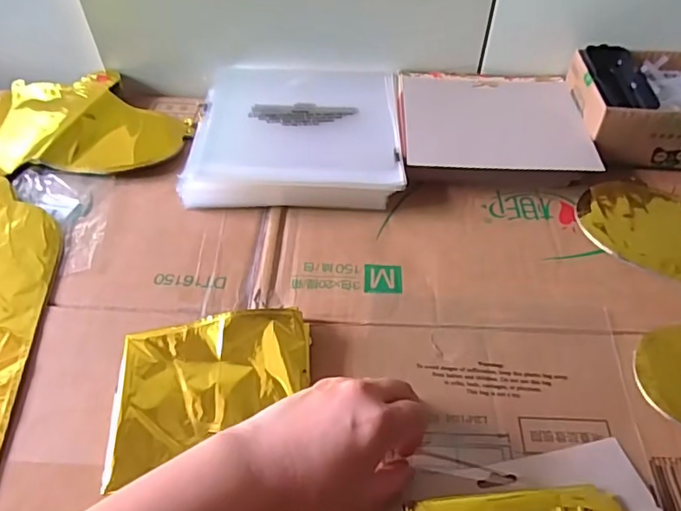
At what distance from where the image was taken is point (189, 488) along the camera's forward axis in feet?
0.893

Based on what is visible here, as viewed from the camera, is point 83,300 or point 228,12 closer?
point 83,300

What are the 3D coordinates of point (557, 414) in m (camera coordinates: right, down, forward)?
(0.163, 0.119, 0.401)

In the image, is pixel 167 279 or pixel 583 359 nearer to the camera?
pixel 583 359

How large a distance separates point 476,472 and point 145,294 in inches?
12.20

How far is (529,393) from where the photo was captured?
41.0 cm

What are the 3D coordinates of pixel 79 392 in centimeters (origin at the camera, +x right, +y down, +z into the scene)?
(-20.1, 10.5, 41.0)

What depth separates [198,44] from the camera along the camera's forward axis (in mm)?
710

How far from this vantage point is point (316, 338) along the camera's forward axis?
437 mm

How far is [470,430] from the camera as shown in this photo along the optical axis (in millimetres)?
391

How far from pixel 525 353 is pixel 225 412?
0.786 feet

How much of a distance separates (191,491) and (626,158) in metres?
0.541

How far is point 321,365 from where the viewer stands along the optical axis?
42.3 centimetres

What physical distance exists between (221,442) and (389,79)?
49.8 centimetres

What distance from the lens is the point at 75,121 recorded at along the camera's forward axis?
62.6 cm

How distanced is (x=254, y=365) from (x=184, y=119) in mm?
366

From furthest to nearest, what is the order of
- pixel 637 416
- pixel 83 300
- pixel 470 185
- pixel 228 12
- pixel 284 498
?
pixel 228 12 → pixel 470 185 → pixel 83 300 → pixel 637 416 → pixel 284 498

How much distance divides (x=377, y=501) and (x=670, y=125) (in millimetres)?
478

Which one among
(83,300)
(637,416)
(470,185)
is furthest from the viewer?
(470,185)

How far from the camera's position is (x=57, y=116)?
2.059 feet

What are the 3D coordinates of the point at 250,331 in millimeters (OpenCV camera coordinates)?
(-70, 59, 417)

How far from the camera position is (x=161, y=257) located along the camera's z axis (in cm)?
50.7
